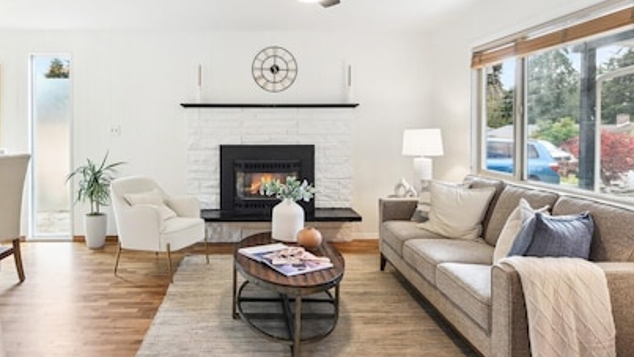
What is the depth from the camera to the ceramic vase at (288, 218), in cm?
315.6
